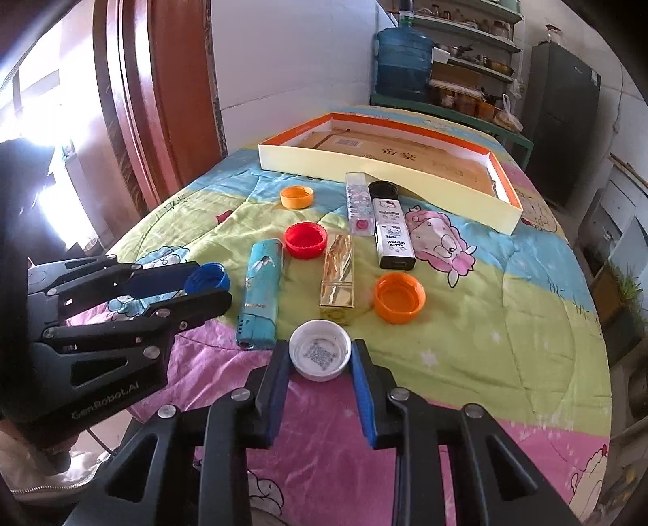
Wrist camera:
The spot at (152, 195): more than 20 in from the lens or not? No.
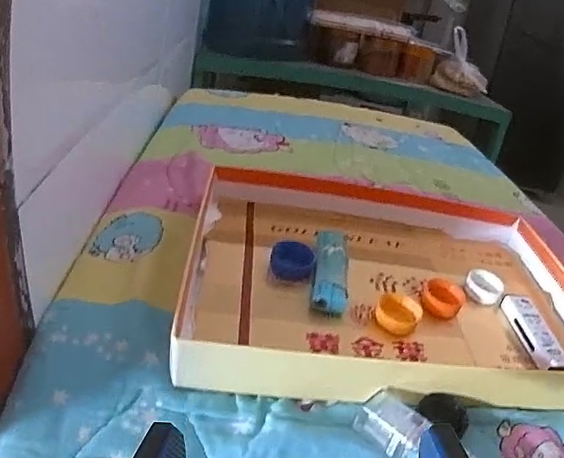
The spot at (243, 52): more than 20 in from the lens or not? Yes.
